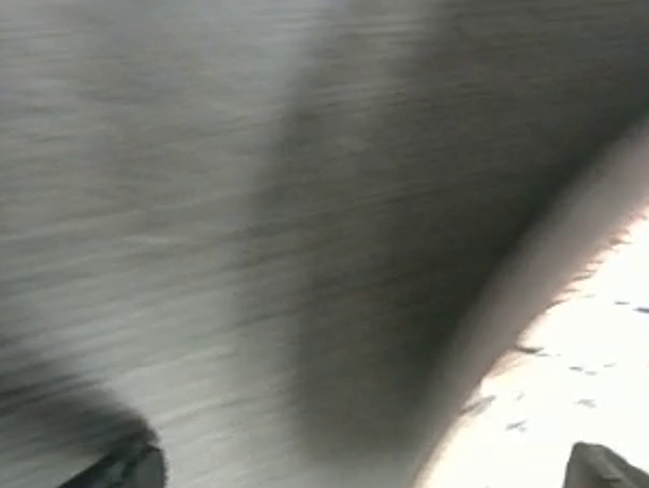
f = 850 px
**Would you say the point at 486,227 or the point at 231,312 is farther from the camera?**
The more distant is the point at 486,227.

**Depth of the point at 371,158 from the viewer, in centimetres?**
It's roughly 14.2 centimetres from the lens.

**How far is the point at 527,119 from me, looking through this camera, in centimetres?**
The camera is 16.0 centimetres from the point at 527,119.

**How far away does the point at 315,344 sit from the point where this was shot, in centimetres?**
About 16.3 centimetres.

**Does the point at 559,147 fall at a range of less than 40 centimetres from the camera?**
Yes

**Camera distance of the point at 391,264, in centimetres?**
Close to 16.2 centimetres.

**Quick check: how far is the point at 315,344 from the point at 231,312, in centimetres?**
Around 2.5 centimetres, point to point.

